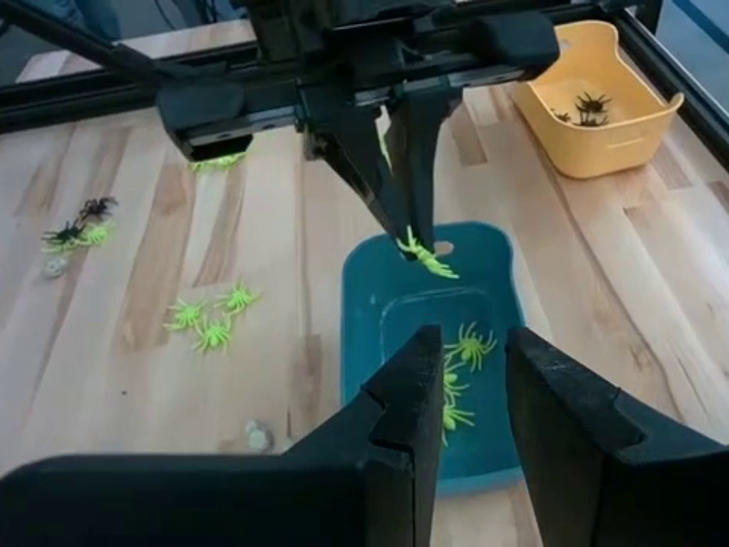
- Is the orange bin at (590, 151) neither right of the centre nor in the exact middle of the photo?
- no
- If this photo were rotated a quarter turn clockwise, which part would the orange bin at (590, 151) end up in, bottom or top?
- bottom
